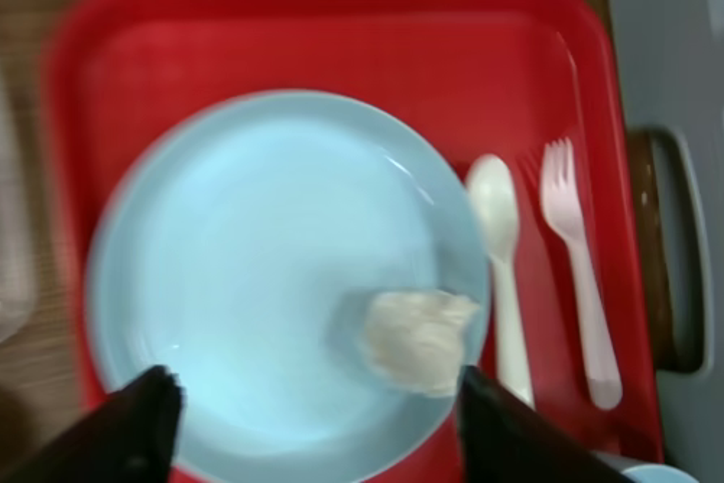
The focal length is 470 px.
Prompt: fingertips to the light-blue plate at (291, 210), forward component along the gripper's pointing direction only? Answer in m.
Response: 0.141 m

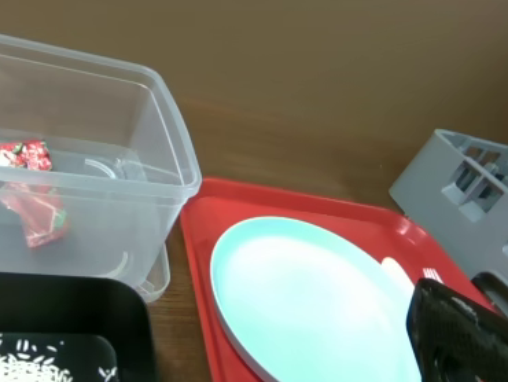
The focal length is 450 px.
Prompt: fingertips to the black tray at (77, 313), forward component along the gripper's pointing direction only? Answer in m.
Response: 0.124 m

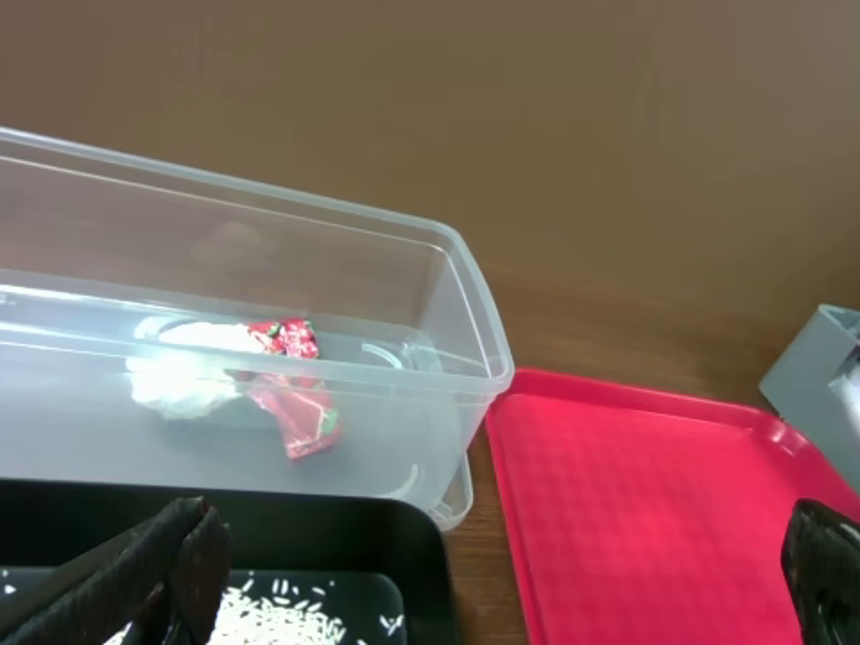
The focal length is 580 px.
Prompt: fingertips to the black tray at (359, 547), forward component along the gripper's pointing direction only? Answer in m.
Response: 0.124 m

